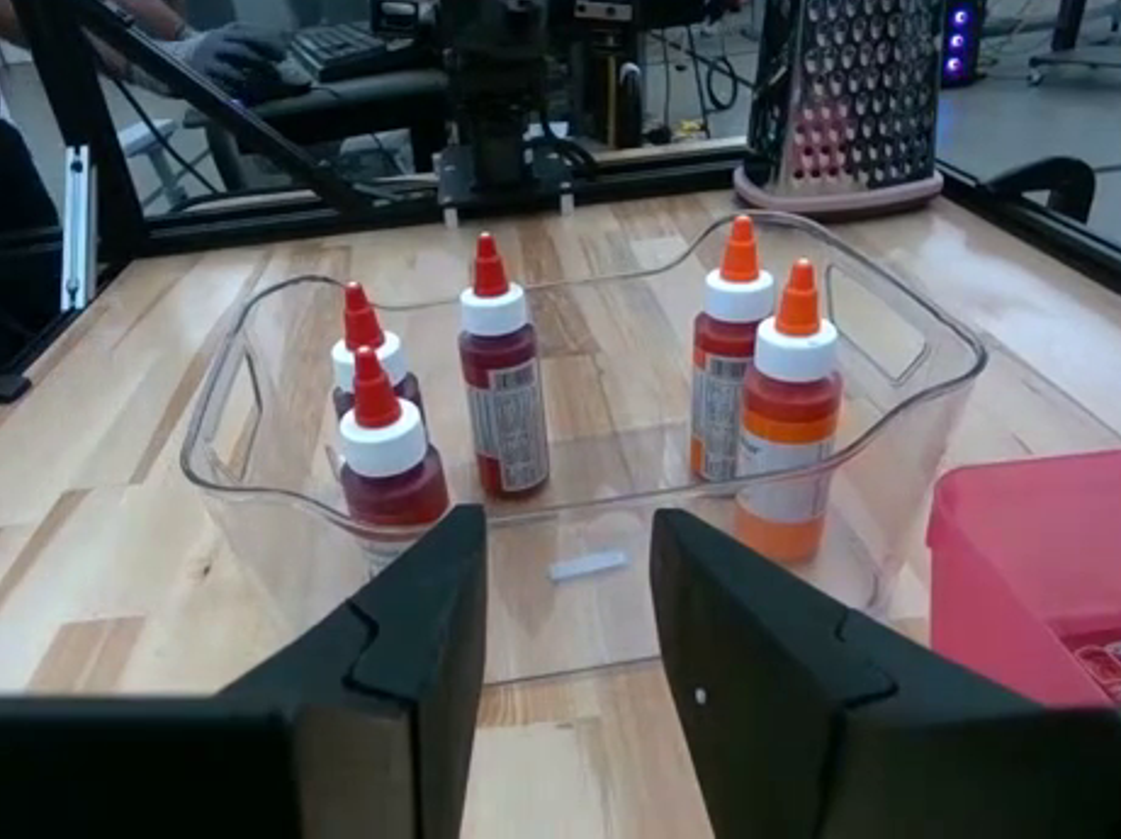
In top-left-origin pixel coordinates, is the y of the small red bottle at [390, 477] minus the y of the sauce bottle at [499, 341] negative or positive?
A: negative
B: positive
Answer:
B
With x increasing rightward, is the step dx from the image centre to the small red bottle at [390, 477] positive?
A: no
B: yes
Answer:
A
